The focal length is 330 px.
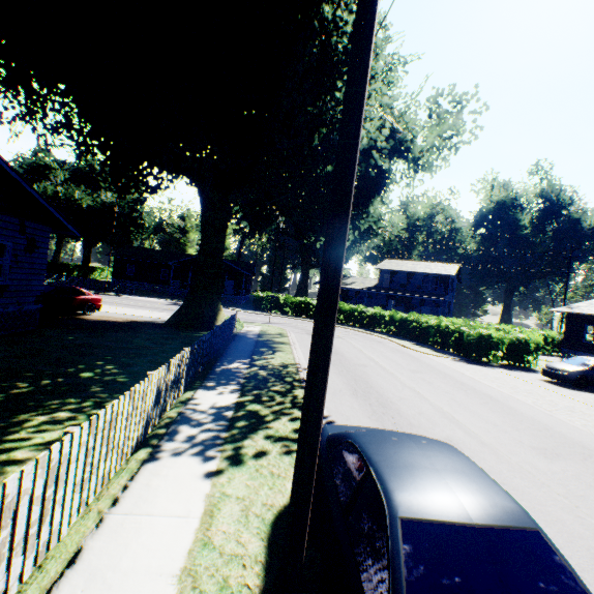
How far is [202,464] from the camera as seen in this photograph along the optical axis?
5.70 meters

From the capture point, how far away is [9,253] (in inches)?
503

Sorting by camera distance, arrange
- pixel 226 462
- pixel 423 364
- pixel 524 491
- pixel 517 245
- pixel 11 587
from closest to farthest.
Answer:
pixel 11 587 < pixel 226 462 < pixel 524 491 < pixel 423 364 < pixel 517 245

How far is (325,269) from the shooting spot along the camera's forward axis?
9.98ft

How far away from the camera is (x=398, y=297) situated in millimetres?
49135

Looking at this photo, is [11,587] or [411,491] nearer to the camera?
[411,491]

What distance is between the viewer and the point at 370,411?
9.66 meters

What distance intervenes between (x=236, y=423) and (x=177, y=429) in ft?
4.09

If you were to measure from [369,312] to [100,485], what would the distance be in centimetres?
3217

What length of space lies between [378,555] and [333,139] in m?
16.7

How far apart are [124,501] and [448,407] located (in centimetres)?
978

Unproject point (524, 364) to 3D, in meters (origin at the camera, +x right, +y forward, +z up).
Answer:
(15.85, 22.67, -4.73)

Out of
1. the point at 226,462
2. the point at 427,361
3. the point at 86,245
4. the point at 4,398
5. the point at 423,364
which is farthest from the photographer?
the point at 86,245

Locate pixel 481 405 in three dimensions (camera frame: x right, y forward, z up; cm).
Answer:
(660, 1168, -386)

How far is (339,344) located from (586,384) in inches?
530

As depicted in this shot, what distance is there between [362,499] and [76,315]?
849 inches

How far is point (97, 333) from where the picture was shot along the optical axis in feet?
50.9

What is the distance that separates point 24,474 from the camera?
3122 mm

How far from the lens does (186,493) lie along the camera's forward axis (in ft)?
16.1

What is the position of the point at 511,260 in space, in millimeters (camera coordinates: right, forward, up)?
(50292, 75802, 8573)

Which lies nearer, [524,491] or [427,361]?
[524,491]

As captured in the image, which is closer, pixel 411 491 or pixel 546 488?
pixel 411 491

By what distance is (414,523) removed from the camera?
2638mm
